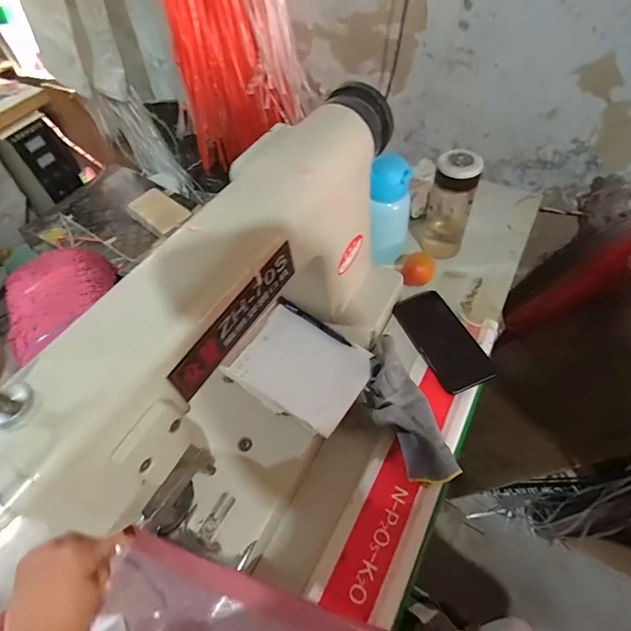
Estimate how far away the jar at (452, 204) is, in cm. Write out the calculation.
Edges: (466, 149), (434, 258)
Actual span ≈ 18.8 cm
Span in the image = sqrt((466 - 434)^2 + (258 - 149)^2) = 114 px
Focal length ≈ 390 px
Depth = focal length * actual span / span in the image = 390 * 18.8 / 114 = 64.3 cm
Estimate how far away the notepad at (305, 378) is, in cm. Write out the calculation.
Edges: (251, 339), (354, 401)
Actual span ≈ 16.2 cm
Span in the image = sqrt((354 - 251)^2 + (401 - 339)^2) = 120 px
Depth = focal length * actual span / span in the image = 390 * 16.2 / 120 = 52.6 cm
